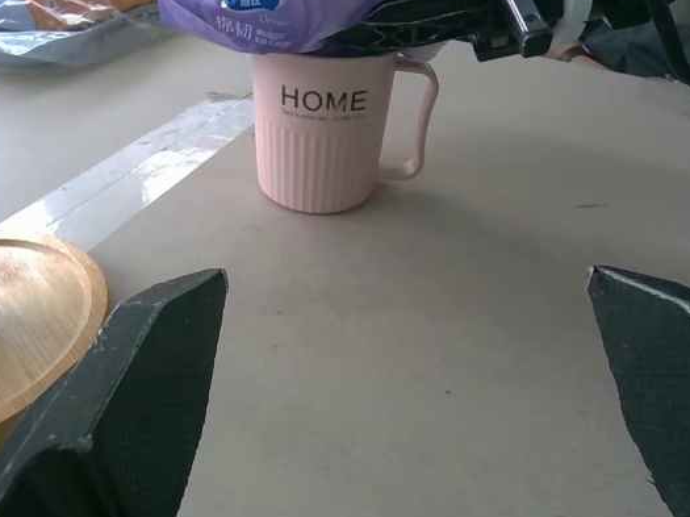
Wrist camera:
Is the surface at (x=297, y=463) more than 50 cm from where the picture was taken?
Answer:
no
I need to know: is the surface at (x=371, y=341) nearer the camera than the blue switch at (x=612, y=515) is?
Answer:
I can't see the blue switch here.
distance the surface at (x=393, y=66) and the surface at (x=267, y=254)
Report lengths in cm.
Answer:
approx. 12.4 cm
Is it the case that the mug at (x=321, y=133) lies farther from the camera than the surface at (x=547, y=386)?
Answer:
yes
